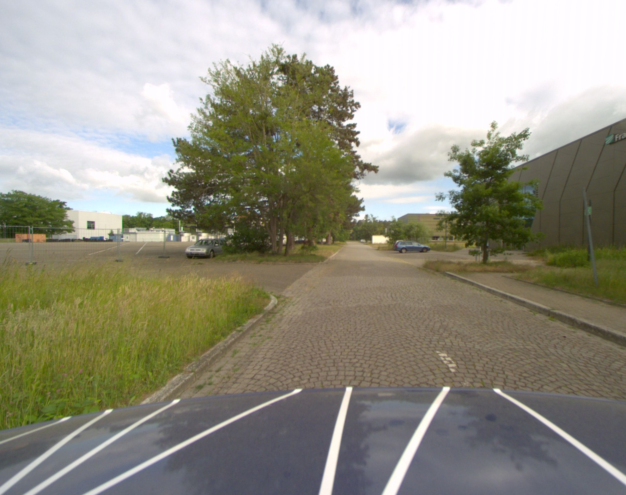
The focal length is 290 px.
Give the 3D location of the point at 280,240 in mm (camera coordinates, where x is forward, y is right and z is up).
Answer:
(22182, -2315, 505)

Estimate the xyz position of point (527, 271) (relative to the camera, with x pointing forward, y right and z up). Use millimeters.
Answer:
(11716, 9582, -1099)

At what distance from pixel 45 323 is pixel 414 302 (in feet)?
22.4

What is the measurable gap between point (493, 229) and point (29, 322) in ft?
54.8

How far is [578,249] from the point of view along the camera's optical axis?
17.5 m

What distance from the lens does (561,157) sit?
23.6 m

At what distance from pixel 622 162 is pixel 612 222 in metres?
4.28

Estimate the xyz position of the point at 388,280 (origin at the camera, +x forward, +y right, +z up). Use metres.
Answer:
(11.01, 3.03, -1.31)

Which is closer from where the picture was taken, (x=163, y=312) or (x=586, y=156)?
(x=163, y=312)

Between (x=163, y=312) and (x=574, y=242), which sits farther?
(x=574, y=242)

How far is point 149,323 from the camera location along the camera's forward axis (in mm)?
3783

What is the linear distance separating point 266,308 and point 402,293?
13.0 feet

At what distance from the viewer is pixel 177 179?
25450 mm

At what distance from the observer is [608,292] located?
6.46 metres

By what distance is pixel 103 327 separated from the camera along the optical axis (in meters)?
3.55

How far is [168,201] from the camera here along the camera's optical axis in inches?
1072

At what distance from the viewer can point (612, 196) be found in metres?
18.5

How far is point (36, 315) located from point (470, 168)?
1593cm

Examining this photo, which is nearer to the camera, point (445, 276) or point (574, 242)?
point (445, 276)

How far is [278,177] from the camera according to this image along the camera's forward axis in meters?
19.4

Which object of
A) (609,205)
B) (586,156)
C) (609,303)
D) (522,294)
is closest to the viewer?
(609,303)

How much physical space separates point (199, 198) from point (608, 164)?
32.3 meters

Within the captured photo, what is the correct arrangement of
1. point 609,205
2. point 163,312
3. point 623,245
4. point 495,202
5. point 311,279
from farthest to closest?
point 609,205
point 623,245
point 495,202
point 311,279
point 163,312
